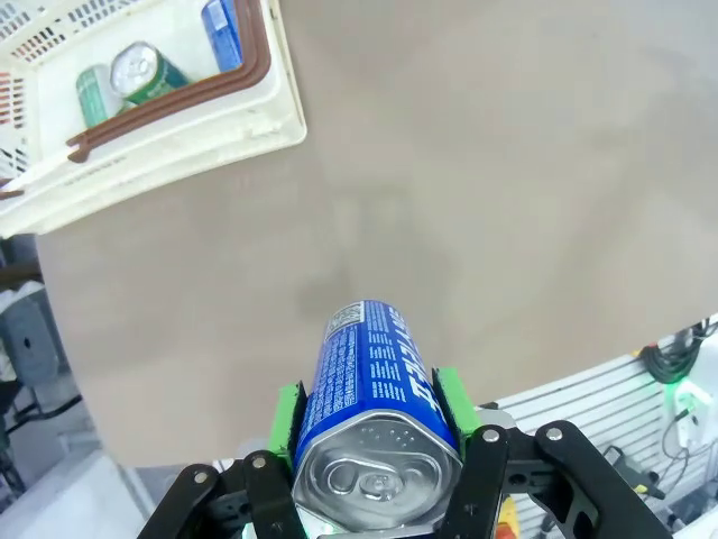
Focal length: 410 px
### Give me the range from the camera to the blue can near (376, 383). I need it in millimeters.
about 124 mm

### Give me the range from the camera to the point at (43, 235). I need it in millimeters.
about 400 mm

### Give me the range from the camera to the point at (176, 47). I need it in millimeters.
about 374 mm

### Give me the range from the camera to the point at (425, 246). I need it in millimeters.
about 440 mm

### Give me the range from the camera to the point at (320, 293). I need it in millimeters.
about 435 mm

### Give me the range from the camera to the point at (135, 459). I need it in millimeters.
about 436 mm

